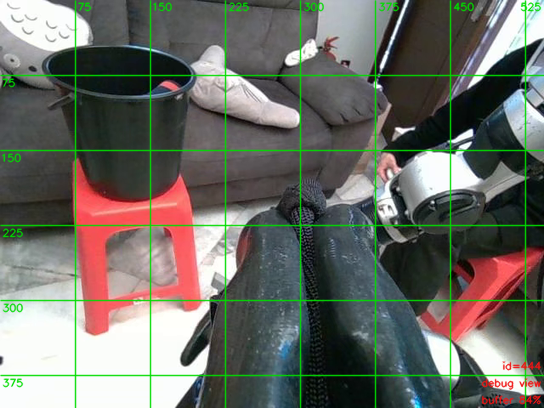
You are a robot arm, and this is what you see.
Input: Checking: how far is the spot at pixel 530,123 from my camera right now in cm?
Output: 25.9
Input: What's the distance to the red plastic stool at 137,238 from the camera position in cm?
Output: 120.8
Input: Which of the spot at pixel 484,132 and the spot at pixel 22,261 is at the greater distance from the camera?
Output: spot at pixel 22,261
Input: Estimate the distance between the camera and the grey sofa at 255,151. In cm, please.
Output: 113.3
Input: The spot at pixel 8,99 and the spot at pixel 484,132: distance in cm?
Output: 117.6
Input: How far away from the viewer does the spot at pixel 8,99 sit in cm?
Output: 96.4
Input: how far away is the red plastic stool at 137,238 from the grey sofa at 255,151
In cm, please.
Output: 52.1
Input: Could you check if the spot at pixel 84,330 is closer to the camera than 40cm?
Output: Nope
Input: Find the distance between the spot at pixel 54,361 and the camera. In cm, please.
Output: 86.0
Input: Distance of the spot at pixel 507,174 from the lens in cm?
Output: 28.4
